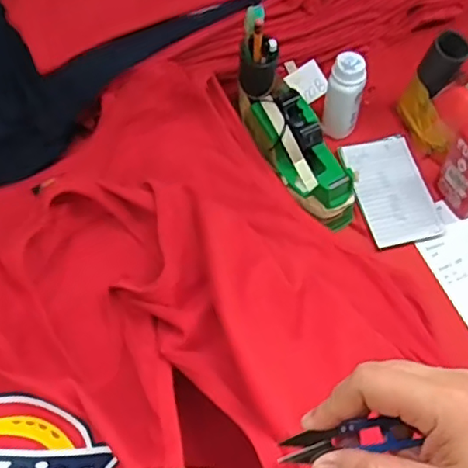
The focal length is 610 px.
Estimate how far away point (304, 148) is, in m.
0.61
